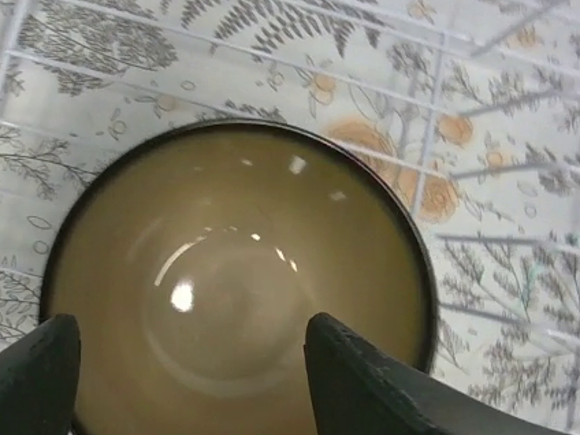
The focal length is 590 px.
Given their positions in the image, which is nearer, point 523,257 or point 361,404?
point 361,404

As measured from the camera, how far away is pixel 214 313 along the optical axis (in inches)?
8.64

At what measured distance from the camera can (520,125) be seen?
33.6cm

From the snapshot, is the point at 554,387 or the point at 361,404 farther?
the point at 554,387

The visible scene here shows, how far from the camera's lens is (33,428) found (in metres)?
0.099

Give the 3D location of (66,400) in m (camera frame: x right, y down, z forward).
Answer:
(-0.050, 0.041, 0.126)

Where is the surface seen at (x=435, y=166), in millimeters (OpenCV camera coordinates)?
(72, -25, 316)

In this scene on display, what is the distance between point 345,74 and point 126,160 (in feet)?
0.540

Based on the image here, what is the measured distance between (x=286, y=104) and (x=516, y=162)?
12.5 cm

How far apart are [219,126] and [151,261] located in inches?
2.19

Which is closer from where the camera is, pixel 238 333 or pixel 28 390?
pixel 28 390

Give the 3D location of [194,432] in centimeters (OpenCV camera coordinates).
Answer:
(-3.2, 7.4, 19.6)

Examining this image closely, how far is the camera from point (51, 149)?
26.0cm

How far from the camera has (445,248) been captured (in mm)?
308

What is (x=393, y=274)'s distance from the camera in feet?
0.649

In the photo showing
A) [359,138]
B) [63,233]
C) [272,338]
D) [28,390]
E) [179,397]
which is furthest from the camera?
[359,138]

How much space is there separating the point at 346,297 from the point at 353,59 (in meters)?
0.149

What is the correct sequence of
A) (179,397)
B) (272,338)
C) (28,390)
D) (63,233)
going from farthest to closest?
(272,338), (179,397), (63,233), (28,390)

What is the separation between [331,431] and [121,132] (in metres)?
0.194

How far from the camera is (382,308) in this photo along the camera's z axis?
202mm

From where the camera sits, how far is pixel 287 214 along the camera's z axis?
21.2 centimetres

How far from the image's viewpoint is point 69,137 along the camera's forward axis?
263 millimetres

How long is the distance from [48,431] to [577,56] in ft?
1.127
